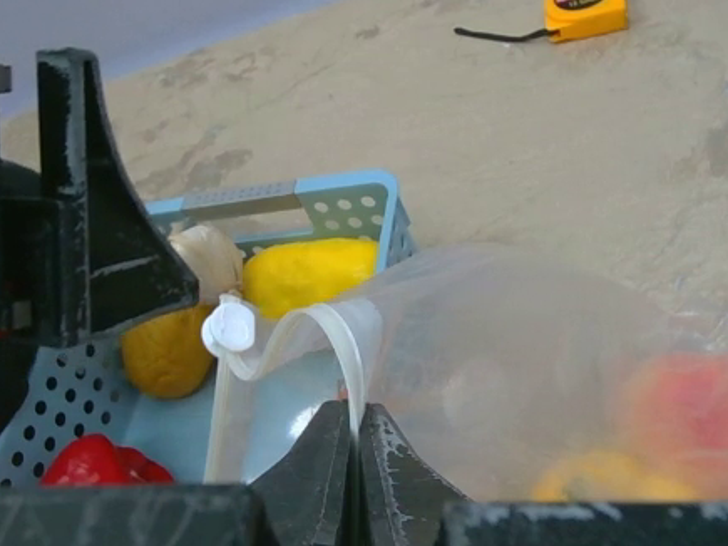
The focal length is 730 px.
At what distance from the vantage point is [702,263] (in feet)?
1.247

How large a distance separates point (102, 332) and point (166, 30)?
552mm

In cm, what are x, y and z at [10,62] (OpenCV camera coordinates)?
(-38.4, -22.8, 77.5)

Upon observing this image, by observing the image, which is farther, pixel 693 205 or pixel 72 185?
pixel 693 205

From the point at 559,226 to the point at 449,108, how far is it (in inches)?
5.72

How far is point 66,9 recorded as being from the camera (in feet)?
2.367

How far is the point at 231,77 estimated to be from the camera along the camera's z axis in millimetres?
669

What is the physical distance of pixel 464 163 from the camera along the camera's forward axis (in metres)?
0.489

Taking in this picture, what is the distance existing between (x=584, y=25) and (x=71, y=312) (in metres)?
0.408

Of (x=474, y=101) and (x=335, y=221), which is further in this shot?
(x=474, y=101)

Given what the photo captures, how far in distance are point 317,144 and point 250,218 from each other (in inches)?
5.30

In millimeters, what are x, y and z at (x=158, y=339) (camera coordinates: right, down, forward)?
(-122, 39, 432)

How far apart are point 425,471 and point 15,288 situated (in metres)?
0.200

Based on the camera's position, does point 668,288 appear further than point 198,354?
No

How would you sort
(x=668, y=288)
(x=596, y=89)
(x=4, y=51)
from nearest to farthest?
(x=668, y=288), (x=596, y=89), (x=4, y=51)

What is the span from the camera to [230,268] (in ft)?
1.362

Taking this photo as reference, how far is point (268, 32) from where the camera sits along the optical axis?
0.690 m

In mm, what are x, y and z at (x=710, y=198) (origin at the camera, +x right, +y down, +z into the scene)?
(193, -42, 401)

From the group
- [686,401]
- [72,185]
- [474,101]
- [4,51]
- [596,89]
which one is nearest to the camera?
[72,185]

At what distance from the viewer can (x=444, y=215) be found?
46.9 cm

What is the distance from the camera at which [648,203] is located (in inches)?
16.33

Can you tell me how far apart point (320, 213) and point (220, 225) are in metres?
0.075

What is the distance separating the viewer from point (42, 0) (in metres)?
0.713
